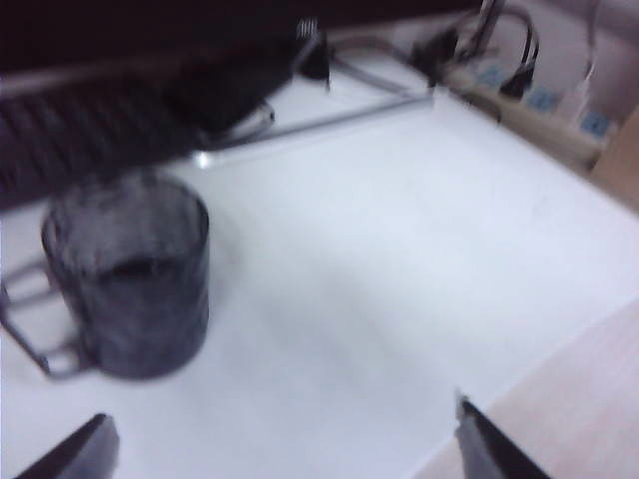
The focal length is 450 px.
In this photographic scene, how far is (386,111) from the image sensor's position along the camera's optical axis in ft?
1.727

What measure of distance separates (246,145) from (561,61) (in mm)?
554

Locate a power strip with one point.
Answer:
[538,100]

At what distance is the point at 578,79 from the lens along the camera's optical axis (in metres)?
0.699

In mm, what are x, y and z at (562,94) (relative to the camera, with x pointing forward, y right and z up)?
(690, 355, 222)

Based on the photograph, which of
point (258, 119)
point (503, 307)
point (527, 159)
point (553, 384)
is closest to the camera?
point (553, 384)

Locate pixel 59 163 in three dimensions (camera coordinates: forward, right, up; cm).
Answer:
(34.8, -20.5, 5.9)

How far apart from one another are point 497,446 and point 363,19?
0.476 metres

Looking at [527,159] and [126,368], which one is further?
[527,159]

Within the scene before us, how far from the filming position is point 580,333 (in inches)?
14.03

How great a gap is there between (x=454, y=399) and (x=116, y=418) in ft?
0.676

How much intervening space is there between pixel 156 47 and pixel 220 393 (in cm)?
27.5

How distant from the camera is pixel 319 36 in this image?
54.3 cm

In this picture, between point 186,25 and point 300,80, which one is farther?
point 300,80

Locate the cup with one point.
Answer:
[127, 274]

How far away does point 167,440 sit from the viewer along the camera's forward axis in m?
0.251

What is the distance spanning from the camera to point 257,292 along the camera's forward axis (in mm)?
329

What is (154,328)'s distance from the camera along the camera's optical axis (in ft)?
0.773

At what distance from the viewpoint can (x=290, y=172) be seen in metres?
0.429
